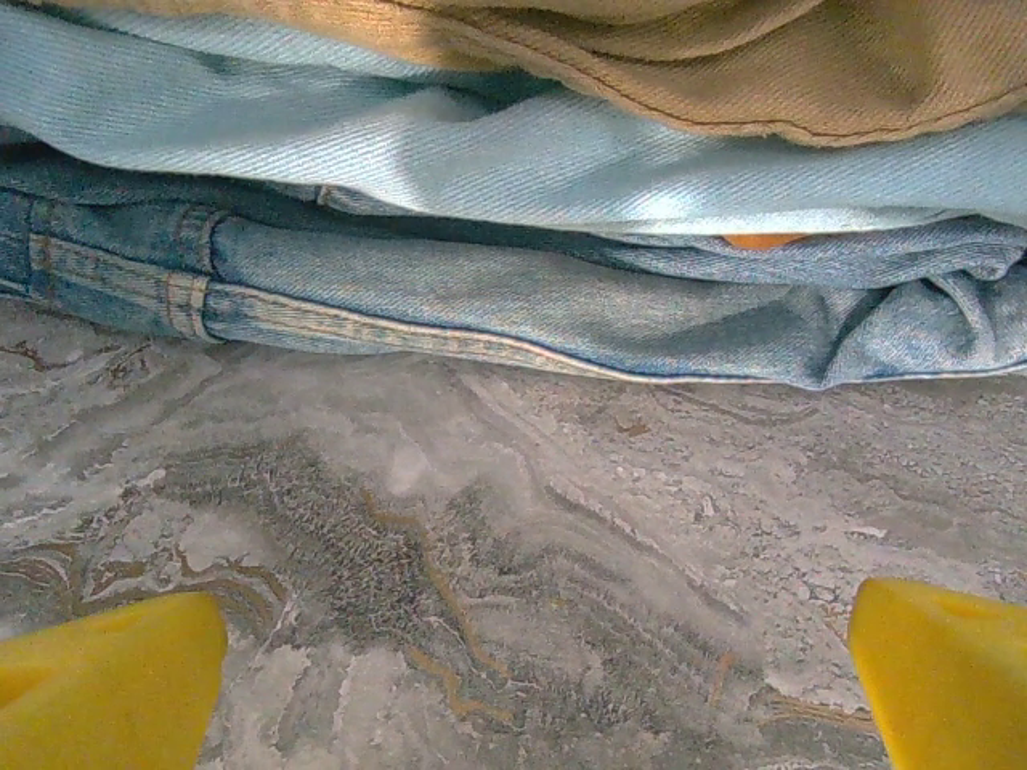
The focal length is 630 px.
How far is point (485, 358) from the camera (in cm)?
19.3
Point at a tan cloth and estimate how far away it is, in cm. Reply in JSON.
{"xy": [832, 72], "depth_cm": 13.2}
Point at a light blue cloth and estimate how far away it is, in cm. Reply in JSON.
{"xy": [387, 135], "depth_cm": 14.4}
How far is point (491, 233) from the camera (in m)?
0.19
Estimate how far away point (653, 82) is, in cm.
13.2
